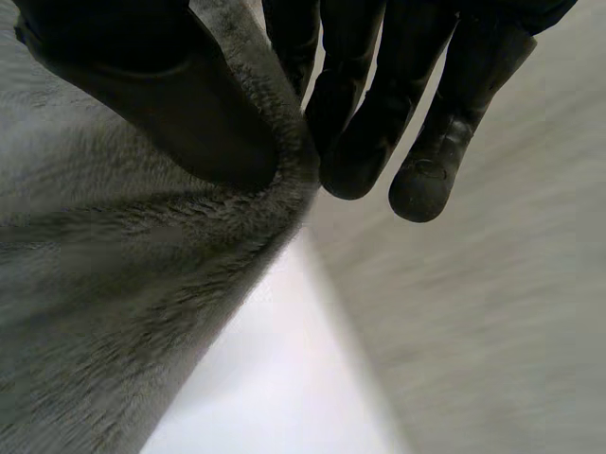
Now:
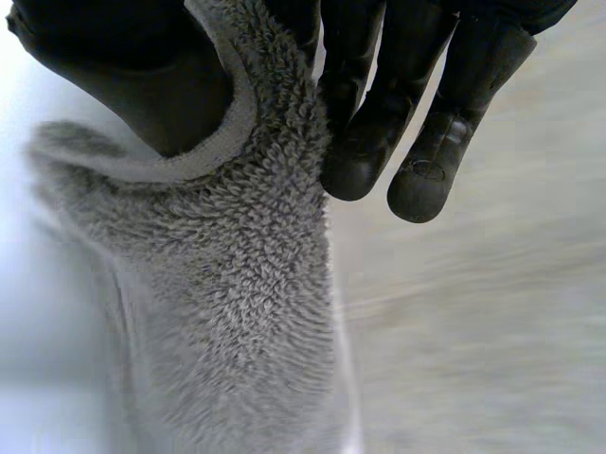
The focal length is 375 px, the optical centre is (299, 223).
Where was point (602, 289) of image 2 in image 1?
[524, 173]
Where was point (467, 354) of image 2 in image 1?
[428, 267]
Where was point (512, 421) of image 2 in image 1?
[480, 312]
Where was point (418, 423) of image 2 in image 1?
[403, 342]
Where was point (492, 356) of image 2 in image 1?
[449, 262]
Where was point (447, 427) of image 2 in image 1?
[428, 337]
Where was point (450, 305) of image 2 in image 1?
[402, 230]
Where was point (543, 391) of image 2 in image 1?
[498, 277]
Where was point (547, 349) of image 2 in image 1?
[493, 240]
